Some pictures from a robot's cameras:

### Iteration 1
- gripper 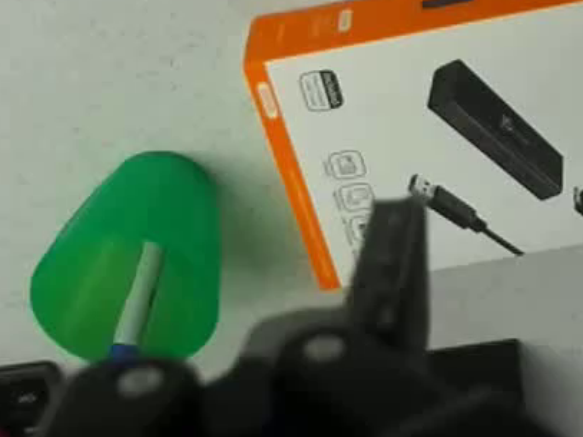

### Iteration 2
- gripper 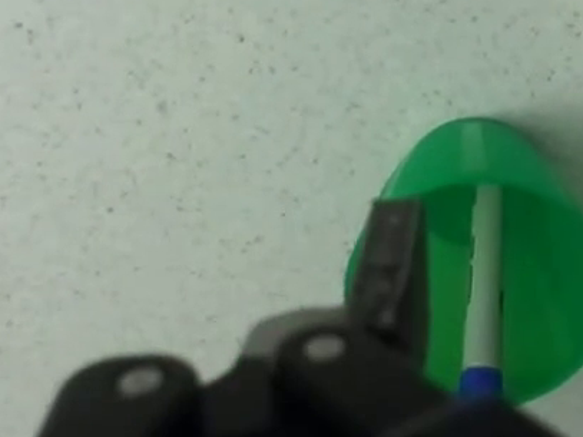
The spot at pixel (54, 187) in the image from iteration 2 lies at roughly 39 cm from the camera.

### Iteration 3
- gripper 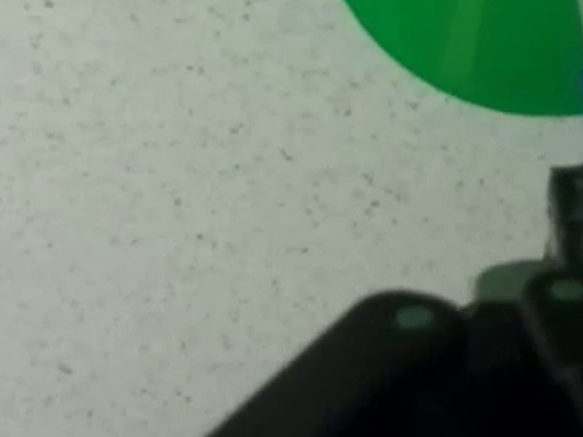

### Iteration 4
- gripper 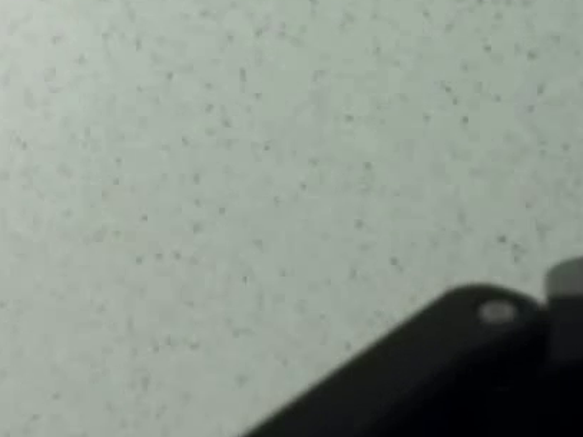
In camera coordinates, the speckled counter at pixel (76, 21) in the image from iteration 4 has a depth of 29 cm.
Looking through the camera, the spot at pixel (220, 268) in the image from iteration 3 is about 30 cm away.
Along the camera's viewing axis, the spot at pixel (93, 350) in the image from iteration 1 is 49 cm out.
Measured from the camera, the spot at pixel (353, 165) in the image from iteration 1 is 46 cm away.
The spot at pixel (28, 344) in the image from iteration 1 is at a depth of 60 cm.
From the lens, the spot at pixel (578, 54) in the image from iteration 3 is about 18 cm away.
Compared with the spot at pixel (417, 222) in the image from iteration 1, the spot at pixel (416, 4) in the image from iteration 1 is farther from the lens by 28 cm.
